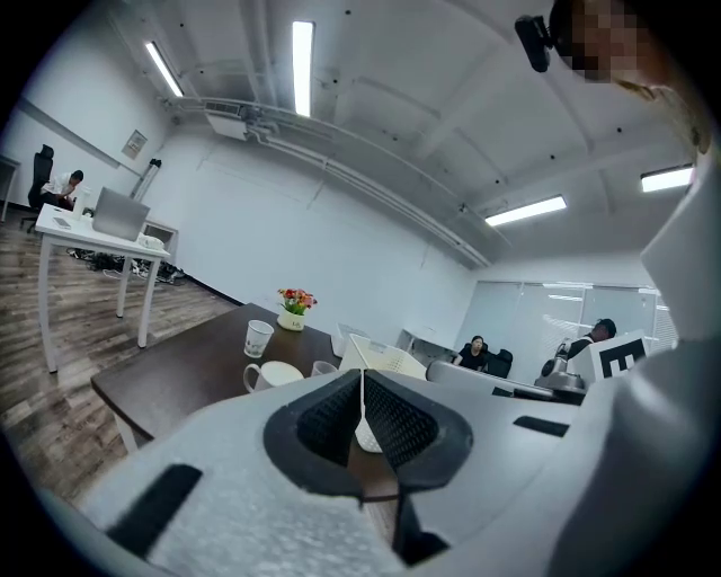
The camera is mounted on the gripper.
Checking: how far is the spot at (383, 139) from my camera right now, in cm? 249.2 centimetres
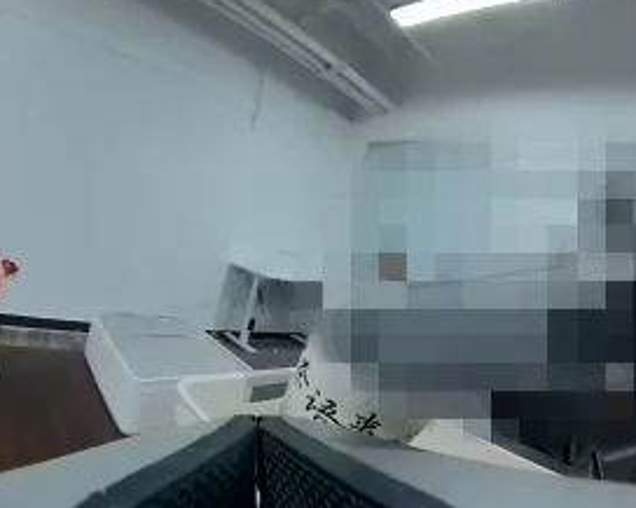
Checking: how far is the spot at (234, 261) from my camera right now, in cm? 314.6 centimetres
